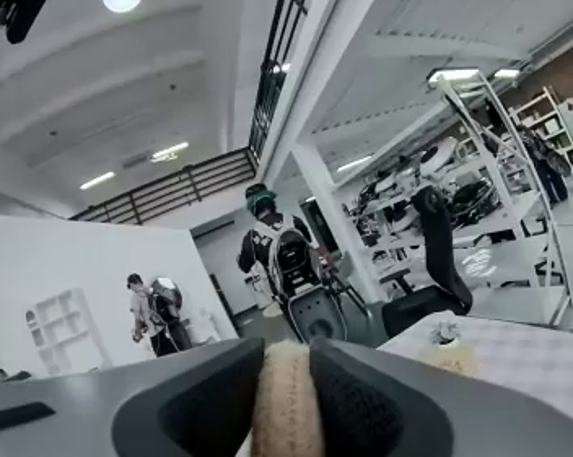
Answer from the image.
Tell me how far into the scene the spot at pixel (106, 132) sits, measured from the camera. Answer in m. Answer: 5.61 meters
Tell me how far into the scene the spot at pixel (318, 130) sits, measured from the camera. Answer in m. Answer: 3.75 meters
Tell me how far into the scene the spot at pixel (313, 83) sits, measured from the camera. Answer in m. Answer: 2.18 meters
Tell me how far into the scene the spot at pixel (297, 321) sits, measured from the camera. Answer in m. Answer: 1.60 meters
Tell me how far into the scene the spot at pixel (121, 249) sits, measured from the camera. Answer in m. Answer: 3.30 meters
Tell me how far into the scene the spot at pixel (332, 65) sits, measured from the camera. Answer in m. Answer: 1.83 meters
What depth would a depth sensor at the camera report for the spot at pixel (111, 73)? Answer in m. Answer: 4.18 meters
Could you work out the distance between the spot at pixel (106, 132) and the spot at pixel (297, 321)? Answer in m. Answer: 7.17 meters
